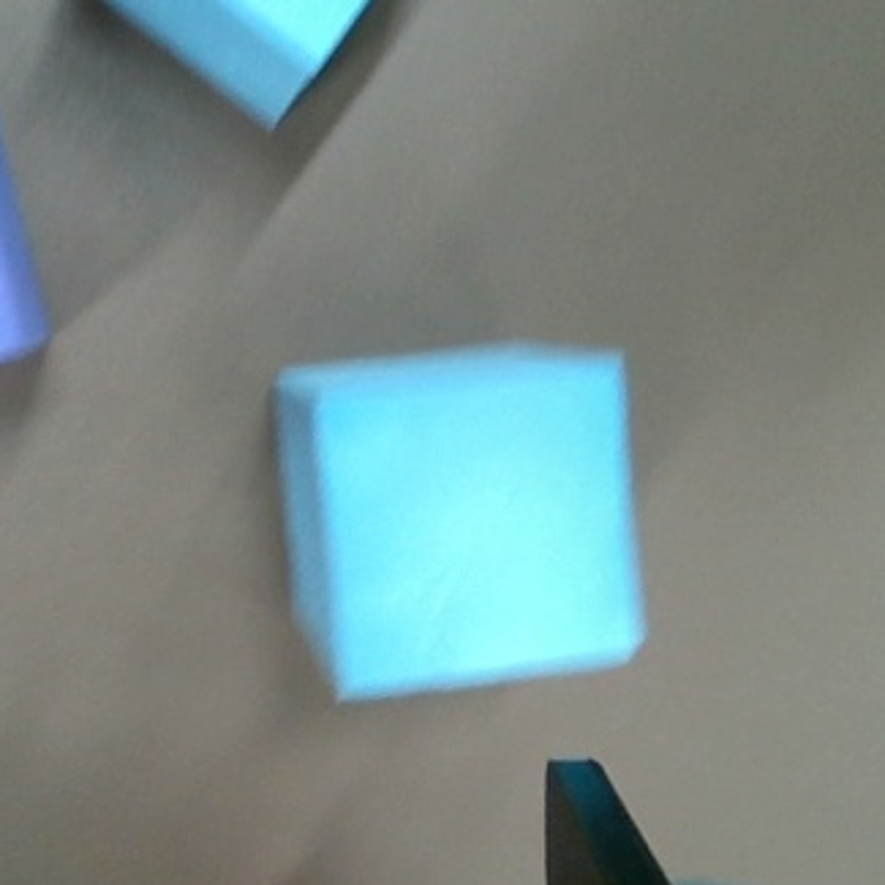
Tell me the horizontal and vertical moves to align the end effector with the light blue block near (453, 480). Use mm.
Answer: Right: 39 millimetres and up: 39 millimetres.
Robot, how far forward along the approach axis is the light blue block near (453, 480) from your fingertips (mm)?
Answer: 42 millimetres.
